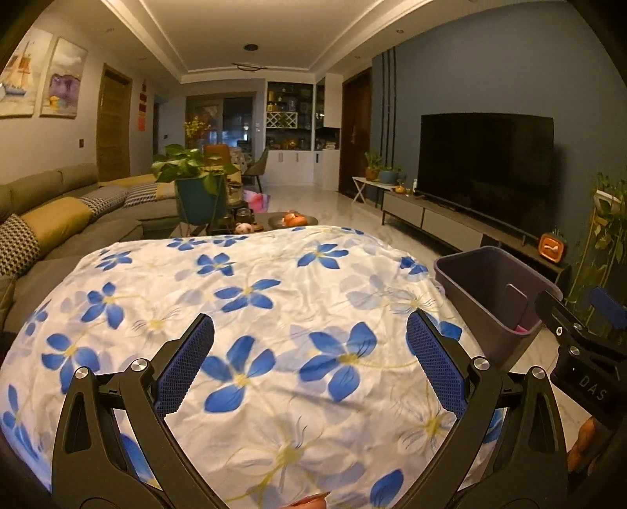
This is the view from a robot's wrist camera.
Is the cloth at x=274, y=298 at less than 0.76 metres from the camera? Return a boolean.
True

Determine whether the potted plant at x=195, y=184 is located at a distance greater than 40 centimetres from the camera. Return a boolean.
True

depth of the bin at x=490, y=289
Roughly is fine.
Its depth is about 0.45 metres.

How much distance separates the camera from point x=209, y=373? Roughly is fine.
Estimated at 0.20 metres.

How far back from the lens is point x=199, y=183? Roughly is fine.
Around 0.65 metres.

